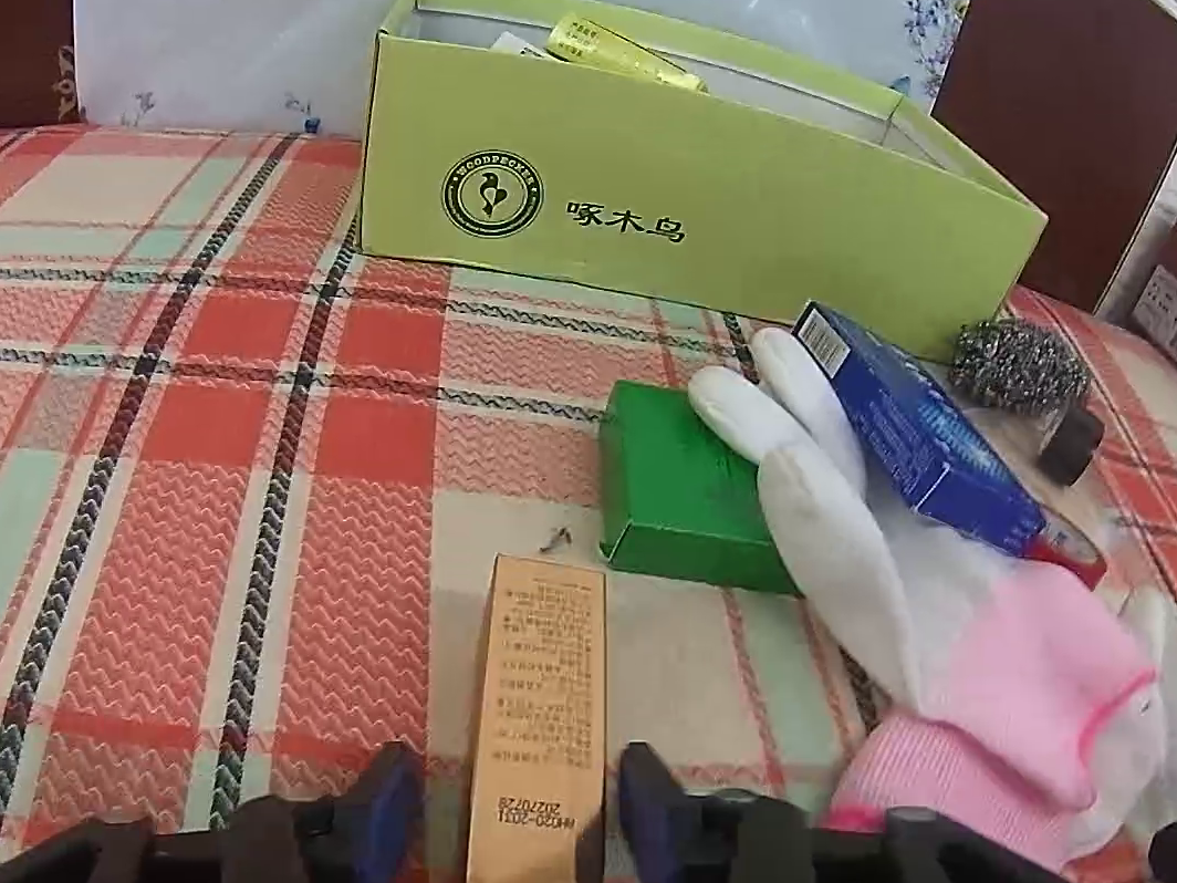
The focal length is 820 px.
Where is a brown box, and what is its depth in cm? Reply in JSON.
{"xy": [531, 879], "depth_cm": 12.1}
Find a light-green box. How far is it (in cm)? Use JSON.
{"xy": [783, 185], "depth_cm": 27.1}
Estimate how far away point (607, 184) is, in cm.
27.3
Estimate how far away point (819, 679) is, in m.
0.204
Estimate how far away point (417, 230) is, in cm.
28.5
